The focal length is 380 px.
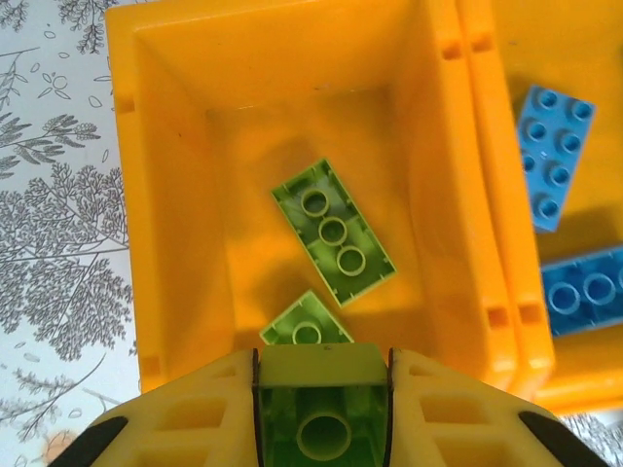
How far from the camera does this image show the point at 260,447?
0.07 m

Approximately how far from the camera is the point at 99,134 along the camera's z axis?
0.21m

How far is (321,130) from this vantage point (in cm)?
20.2

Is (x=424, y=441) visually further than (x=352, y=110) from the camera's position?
No

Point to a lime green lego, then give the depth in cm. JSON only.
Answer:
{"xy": [321, 413], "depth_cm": 7.5}

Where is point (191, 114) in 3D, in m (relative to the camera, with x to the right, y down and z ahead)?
(-0.058, -0.057, 0.179)

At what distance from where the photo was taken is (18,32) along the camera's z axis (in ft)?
0.71

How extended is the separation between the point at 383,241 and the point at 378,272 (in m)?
0.03

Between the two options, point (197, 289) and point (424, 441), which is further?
point (197, 289)

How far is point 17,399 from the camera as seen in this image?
205mm

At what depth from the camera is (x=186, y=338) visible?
0.462ft

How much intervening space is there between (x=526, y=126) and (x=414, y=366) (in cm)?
14.4

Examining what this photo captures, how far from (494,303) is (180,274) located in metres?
0.11

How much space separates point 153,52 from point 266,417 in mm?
135

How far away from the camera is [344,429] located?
0.252 ft

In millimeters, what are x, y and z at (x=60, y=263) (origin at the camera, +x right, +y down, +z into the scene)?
(-141, 16, 208)

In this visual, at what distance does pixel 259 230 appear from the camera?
0.20m

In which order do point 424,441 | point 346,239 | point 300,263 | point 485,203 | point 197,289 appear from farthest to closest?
point 300,263
point 346,239
point 197,289
point 485,203
point 424,441
